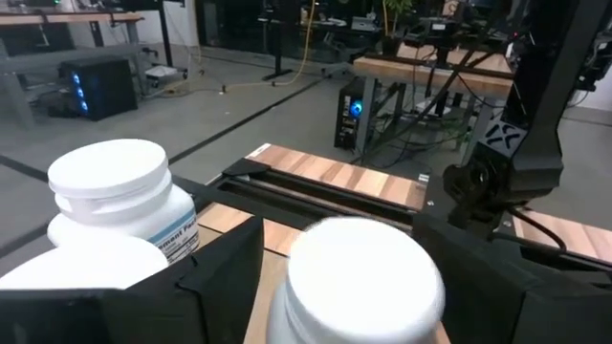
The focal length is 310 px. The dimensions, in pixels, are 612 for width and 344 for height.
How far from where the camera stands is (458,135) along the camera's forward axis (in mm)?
2438

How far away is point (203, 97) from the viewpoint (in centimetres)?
341.8

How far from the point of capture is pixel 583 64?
0.914 ft

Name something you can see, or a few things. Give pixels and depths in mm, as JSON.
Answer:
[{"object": "big white bottle", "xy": [363, 277], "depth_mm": 72}]

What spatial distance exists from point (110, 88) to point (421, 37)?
2.65m

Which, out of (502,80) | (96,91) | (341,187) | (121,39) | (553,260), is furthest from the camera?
(121,39)

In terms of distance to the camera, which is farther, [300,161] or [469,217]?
[300,161]

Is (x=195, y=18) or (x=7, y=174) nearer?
(x=7, y=174)

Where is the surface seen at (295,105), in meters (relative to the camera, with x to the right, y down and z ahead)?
(-0.150, -0.757, 3.357)

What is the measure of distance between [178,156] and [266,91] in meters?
1.82

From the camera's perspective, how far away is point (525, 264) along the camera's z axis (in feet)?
0.23

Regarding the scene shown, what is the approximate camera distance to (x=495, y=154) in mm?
324

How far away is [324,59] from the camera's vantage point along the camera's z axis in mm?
4267

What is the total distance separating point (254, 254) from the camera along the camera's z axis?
0.302 feet

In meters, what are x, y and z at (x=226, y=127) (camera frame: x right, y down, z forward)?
(-0.734, -0.425, 2.748)

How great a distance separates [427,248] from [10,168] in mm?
2755

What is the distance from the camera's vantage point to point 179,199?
0.13 m

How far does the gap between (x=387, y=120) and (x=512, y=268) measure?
9.273ft
